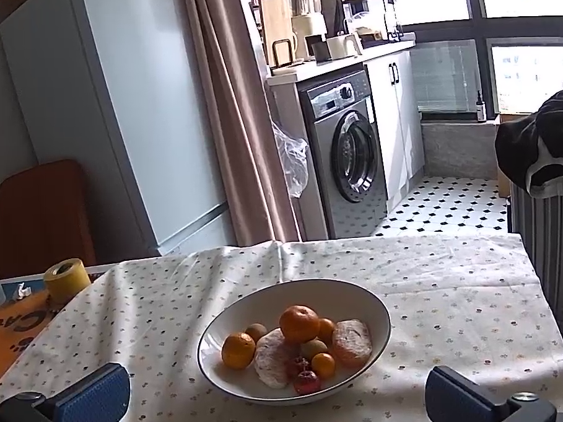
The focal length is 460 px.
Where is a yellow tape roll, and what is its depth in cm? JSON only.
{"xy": [67, 277], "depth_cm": 75.5}
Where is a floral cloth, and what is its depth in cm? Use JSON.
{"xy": [466, 305], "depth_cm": 51.4}
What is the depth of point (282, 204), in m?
1.654
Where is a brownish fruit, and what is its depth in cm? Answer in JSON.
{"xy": [298, 322], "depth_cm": 48.4}
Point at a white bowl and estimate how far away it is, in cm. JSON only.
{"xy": [336, 299], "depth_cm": 54.5}
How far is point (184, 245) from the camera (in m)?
1.402
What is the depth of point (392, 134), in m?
2.500
